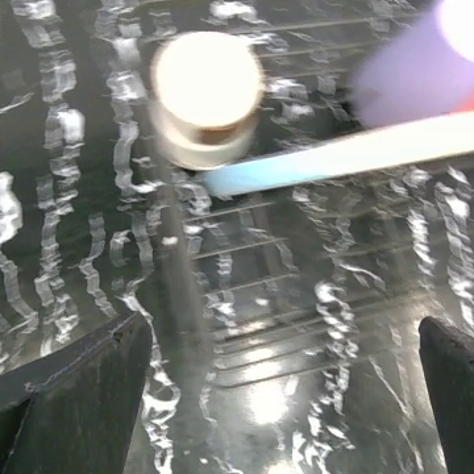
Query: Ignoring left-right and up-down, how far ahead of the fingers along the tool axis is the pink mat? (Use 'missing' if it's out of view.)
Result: missing
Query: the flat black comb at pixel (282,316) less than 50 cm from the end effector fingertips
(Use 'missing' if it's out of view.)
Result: missing
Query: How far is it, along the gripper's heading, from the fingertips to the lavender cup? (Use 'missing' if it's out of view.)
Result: 23.8 cm
